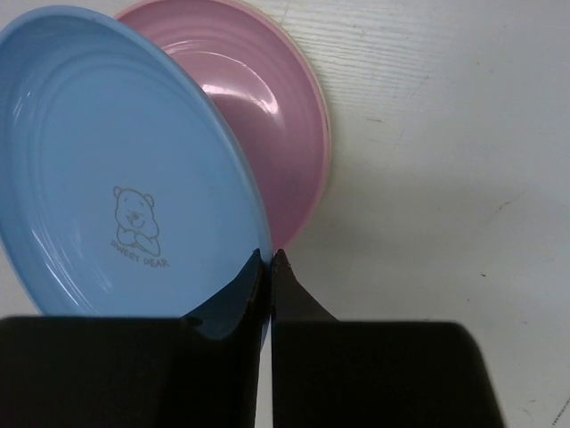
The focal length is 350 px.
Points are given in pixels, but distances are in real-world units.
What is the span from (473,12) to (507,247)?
0.534 feet

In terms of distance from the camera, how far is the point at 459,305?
275mm

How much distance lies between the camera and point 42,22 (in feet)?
0.491

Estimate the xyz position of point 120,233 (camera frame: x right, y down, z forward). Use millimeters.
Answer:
(-93, 8, 196)

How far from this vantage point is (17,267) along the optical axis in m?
0.217

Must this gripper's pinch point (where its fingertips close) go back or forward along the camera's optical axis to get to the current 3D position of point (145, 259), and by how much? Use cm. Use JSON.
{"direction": "forward", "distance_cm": 4.7}

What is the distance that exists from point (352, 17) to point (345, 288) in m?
0.202

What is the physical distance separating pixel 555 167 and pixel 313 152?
0.544ft

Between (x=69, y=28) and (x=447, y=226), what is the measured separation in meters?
0.258

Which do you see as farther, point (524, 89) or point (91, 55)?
point (524, 89)

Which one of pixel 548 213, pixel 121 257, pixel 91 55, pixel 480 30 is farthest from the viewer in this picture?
pixel 548 213

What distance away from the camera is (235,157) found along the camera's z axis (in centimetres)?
14.9

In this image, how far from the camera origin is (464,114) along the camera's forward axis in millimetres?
238

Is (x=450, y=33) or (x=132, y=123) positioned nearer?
(x=132, y=123)

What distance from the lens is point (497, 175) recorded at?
0.800 ft

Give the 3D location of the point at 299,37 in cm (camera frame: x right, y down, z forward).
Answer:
(1.0, -12.9, 24.5)

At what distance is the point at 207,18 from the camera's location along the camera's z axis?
0.249 metres

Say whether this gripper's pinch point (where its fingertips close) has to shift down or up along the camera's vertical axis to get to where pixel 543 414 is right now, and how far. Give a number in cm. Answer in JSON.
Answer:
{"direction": "down", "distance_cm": 14.5}

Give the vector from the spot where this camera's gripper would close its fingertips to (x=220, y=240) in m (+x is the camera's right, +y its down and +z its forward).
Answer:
(-0.025, -0.006, 0.020)

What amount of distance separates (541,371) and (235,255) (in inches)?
10.82

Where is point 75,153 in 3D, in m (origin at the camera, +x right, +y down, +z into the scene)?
(-0.114, -0.036, 0.187)

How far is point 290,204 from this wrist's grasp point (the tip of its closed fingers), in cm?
11.9

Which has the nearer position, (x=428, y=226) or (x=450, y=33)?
(x=450, y=33)

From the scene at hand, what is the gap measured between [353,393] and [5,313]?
0.475 metres

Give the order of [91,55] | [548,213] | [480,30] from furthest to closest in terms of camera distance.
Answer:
[548,213] > [480,30] > [91,55]

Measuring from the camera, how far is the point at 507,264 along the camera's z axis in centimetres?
25.9

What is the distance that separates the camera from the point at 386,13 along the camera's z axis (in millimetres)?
230
